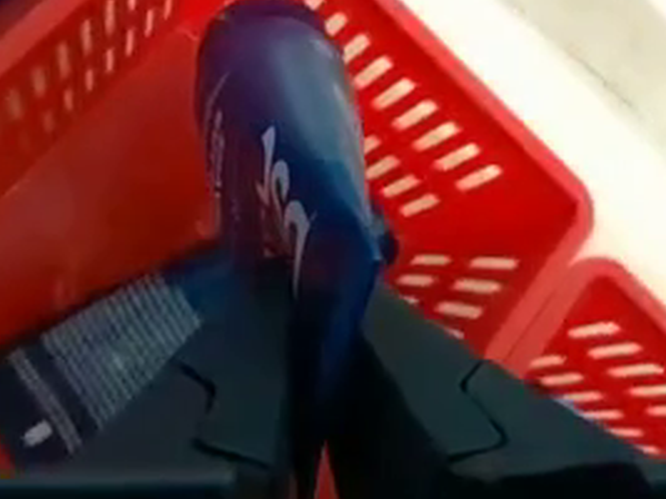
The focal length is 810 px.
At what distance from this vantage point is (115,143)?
0.197m

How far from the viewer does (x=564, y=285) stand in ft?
0.581

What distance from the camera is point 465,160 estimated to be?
0.190 metres

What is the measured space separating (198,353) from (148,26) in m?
0.133

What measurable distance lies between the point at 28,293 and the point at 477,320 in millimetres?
102

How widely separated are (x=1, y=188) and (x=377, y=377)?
0.444ft

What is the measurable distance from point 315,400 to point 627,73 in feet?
0.682

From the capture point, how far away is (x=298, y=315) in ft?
0.292

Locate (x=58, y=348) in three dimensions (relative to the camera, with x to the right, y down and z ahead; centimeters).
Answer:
(-6.2, 2.2, 18.0)

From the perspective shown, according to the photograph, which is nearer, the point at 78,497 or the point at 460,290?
the point at 78,497

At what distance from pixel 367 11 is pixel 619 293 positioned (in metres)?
0.081

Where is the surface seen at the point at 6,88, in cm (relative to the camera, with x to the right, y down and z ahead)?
(-6.0, -3.0, 14.2)

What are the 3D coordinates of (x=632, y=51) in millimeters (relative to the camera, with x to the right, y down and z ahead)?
(93, -63, 261)

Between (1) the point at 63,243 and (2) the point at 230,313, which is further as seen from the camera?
(1) the point at 63,243

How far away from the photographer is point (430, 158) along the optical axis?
0.642ft

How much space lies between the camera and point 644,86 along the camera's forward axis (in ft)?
0.856

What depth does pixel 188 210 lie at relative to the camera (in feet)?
0.663

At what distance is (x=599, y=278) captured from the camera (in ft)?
0.592

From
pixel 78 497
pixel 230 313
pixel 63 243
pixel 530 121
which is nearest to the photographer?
pixel 78 497

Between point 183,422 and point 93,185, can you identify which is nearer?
point 183,422

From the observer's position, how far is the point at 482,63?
242mm

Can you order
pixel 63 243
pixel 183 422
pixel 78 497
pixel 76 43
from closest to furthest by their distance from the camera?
pixel 78 497
pixel 183 422
pixel 76 43
pixel 63 243

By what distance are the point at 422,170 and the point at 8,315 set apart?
104mm
